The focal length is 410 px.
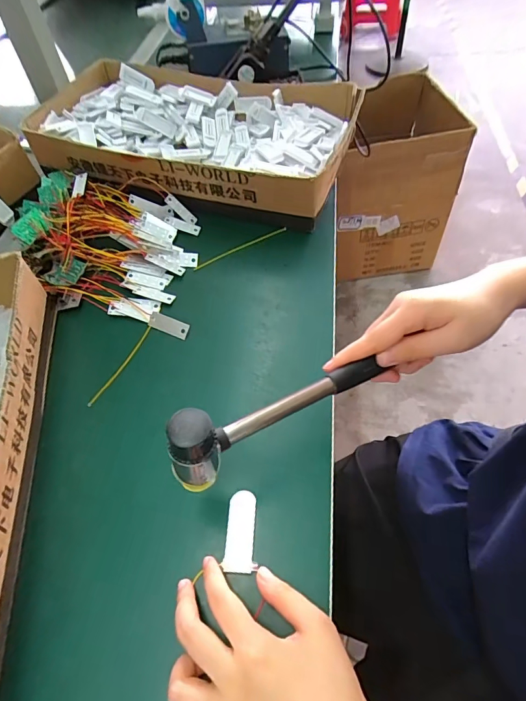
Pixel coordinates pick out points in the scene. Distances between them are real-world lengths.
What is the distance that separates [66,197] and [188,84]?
0.271m

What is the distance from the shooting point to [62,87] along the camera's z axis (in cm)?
59.5

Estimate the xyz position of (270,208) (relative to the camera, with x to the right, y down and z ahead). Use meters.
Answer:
(0.009, -0.172, 0.499)

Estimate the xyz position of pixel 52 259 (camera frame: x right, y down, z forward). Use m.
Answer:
(-0.247, -0.106, 0.484)

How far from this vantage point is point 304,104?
22.89 inches

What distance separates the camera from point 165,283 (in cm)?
47.3

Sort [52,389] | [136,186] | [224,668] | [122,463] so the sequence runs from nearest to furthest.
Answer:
[224,668] → [122,463] → [52,389] → [136,186]

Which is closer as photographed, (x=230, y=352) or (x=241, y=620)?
(x=241, y=620)

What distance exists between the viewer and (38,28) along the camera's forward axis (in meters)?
0.544

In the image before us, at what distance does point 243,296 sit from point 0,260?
238 mm

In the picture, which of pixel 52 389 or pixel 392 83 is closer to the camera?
pixel 52 389

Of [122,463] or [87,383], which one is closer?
[122,463]

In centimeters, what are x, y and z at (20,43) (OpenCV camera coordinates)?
(-32.8, -41.5, 55.8)

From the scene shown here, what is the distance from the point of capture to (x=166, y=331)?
433mm

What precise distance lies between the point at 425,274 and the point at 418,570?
132.8 centimetres

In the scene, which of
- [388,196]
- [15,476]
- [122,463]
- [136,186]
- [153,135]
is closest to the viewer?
[15,476]

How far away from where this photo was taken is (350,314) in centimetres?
140.9

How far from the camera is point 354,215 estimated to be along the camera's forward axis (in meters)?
1.275

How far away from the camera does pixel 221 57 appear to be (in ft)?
2.341

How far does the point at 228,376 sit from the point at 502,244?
159.7 centimetres

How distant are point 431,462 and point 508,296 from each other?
0.230 m

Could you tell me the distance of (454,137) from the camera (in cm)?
109.5

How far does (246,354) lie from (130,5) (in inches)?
57.63
